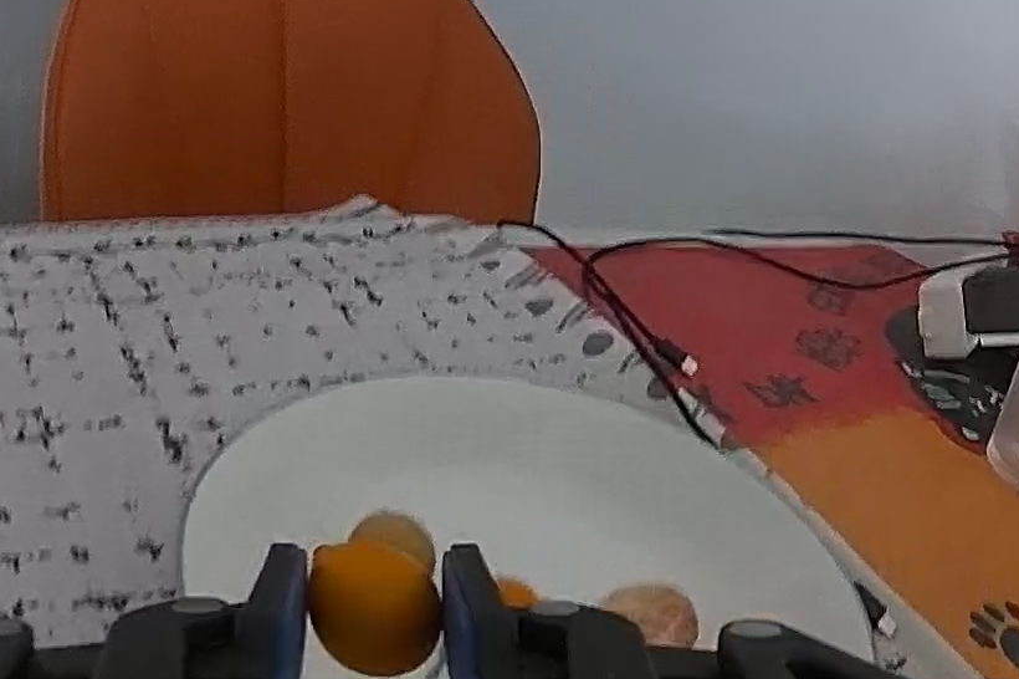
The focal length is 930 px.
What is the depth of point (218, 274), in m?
0.462
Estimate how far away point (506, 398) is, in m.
0.334
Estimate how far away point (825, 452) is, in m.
0.425
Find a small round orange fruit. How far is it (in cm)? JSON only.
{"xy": [377, 613], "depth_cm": 12.9}
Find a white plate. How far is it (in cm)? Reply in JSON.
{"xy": [577, 495], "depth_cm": 32.1}
